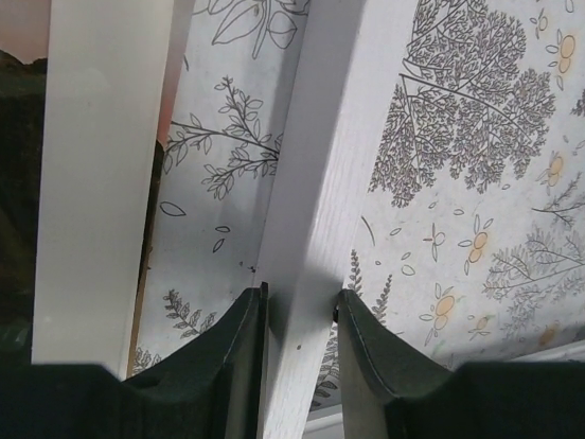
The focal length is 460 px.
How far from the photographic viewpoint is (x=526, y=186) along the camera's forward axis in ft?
0.741

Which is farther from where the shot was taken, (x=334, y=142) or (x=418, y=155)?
(x=418, y=155)

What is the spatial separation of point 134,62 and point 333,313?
0.261 feet

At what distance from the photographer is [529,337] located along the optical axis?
29.0cm

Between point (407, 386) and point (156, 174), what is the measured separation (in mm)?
105

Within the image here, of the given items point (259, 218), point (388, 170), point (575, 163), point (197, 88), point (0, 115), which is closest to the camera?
point (0, 115)

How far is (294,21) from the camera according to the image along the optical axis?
13.4cm

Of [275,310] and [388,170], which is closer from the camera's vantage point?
[275,310]

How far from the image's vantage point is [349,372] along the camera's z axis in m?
0.077

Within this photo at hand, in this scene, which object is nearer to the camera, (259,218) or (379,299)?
(259,218)

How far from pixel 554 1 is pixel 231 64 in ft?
0.489

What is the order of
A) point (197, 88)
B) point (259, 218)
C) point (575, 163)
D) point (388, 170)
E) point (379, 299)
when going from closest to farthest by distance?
point (197, 88), point (259, 218), point (388, 170), point (379, 299), point (575, 163)

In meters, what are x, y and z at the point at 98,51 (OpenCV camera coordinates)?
(-0.046, -0.039, 0.110)

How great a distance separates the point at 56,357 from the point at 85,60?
0.261 feet

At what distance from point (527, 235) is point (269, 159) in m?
0.170

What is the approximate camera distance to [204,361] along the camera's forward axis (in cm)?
8.4

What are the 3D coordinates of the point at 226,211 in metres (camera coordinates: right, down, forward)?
(-0.020, -0.002, 0.143)

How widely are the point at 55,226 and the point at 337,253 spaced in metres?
0.079

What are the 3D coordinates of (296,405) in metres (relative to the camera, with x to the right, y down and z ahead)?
(0.001, 0.065, 0.156)

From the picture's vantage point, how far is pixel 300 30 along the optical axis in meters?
0.136

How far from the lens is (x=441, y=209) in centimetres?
19.7

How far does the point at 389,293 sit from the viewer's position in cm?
19.9

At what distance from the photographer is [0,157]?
4.17 inches
